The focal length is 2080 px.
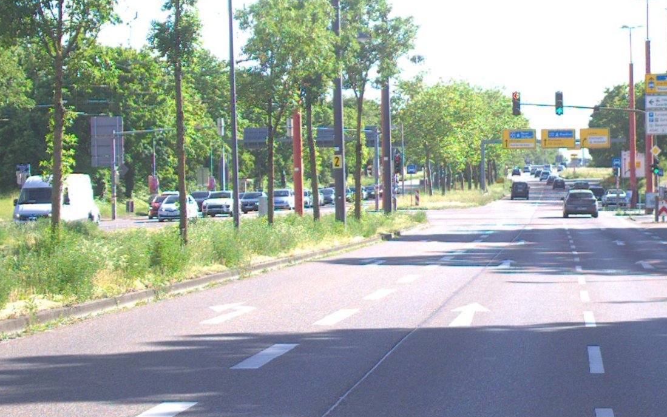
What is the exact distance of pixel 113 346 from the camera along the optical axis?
1959cm

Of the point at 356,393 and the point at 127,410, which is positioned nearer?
the point at 127,410

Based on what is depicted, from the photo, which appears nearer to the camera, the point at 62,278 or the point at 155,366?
the point at 155,366

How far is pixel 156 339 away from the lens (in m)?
20.5

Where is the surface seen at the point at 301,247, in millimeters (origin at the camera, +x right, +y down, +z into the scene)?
(-685, 835, 44215)

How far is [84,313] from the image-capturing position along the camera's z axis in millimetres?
24158

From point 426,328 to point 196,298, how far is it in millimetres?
6027

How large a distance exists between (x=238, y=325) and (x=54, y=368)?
5520 millimetres

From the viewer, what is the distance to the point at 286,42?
48.1 meters

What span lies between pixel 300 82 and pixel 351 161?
1512 cm

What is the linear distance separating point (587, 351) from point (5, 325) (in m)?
5.95

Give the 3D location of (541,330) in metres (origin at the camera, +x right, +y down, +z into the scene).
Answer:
(2.19, 1.28, 21.88)

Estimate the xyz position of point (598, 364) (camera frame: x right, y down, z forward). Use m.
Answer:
(2.29, 1.34, 17.91)

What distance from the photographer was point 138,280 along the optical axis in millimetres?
28448

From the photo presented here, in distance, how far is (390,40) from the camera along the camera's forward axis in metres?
67.0

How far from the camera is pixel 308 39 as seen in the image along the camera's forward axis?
47768 mm

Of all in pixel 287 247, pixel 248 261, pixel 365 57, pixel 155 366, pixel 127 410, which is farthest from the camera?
pixel 365 57

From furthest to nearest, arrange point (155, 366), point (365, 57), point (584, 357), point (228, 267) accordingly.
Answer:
1. point (365, 57)
2. point (228, 267)
3. point (584, 357)
4. point (155, 366)

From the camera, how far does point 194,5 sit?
38.0 metres

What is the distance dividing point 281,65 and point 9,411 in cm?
3479

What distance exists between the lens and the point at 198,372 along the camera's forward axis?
16937mm

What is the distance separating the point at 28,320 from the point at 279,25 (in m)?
26.2

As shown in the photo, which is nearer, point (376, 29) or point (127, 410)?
point (127, 410)
